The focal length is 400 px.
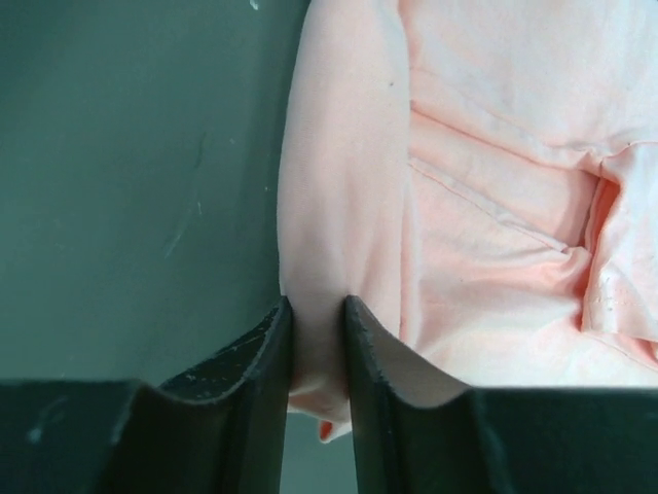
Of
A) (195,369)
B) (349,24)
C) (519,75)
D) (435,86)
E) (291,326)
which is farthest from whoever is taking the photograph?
(519,75)

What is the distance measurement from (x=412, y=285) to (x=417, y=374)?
0.10 m

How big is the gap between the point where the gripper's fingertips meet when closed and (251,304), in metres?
0.03

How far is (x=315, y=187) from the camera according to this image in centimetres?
14.3

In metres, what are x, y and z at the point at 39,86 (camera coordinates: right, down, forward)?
(-0.095, -0.053, 0.130)

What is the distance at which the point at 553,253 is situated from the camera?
213 mm

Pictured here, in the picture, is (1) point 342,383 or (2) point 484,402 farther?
(1) point 342,383

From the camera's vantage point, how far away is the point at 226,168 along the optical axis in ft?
0.51

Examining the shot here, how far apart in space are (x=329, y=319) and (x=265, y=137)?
0.08 meters

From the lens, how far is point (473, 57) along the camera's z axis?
0.616ft

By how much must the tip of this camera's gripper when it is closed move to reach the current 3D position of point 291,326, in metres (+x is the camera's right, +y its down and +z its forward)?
(-0.008, 0.004, -0.022)

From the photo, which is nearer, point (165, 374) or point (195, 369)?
point (195, 369)

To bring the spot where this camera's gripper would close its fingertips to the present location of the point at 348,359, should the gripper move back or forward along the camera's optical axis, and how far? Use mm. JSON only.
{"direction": "back", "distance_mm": 24}

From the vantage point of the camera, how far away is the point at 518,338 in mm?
203

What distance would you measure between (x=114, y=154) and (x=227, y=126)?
42mm

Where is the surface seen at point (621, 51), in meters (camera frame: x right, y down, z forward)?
(0.168, -0.114, 0.229)

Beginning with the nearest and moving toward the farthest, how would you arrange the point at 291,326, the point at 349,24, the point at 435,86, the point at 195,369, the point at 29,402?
the point at 29,402, the point at 195,369, the point at 291,326, the point at 349,24, the point at 435,86

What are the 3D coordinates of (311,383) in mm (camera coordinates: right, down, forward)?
(-6, 45, 136)

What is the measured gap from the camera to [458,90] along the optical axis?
18.4 centimetres

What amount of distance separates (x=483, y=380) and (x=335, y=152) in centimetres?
13.7

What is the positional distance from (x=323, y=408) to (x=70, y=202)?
113mm

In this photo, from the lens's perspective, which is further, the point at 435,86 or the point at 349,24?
the point at 435,86

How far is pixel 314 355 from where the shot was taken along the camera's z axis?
13.6 cm

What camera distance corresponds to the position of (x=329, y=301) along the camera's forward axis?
139 mm

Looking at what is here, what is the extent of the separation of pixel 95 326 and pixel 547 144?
0.23 meters

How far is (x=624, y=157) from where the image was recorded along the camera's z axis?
22.0 centimetres

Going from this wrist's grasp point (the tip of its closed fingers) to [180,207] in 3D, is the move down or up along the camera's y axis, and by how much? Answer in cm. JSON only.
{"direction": "up", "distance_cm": 3.6}
